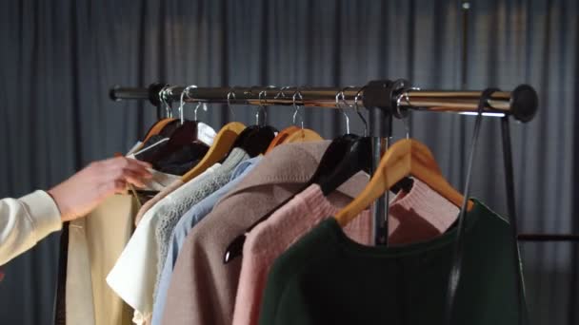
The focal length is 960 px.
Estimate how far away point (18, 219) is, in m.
2.461
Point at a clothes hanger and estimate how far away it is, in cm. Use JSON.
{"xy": [316, 177], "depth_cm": 190.3}
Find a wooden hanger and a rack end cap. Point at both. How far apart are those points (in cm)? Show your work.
Wooden hanger: pixel (397, 171), depth ≈ 179.5 cm
Rack end cap: pixel (524, 103), depth ≈ 155.6 cm
Difference across the image ≈ 21.2 cm
Depth difference = 179.5 - 155.6 = 23.9 cm
Distance = √(difference across the image² + depth difference²) = √(21.2² + 23.9²) = 31.9 cm
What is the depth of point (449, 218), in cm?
193.6
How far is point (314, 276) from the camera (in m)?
1.605
